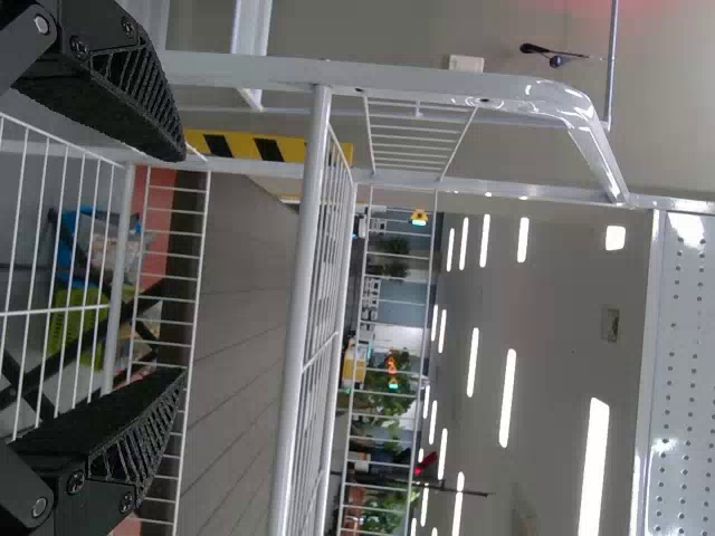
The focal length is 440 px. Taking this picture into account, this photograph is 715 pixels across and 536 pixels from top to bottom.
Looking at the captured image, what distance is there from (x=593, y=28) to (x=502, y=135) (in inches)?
18.87

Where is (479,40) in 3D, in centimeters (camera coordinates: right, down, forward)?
(42.7, -77.4, 151.0)

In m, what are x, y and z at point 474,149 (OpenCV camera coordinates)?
(0.402, -0.393, 1.500)

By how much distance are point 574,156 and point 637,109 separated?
25.7 centimetres

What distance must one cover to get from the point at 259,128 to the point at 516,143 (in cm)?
90.5

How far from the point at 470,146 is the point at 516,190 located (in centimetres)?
107.1

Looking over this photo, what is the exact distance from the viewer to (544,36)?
1489 mm

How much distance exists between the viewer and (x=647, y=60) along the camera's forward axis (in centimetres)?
145.2

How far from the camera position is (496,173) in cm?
149.7

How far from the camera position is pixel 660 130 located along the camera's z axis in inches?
56.56

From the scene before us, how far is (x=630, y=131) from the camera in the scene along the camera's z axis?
1447 mm

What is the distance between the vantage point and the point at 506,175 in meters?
1.49

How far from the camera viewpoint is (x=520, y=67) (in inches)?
58.70

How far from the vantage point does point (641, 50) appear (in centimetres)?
145.6

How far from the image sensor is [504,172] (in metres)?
1.49

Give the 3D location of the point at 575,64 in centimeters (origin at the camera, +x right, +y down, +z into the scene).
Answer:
(74.5, -67.9, 147.7)
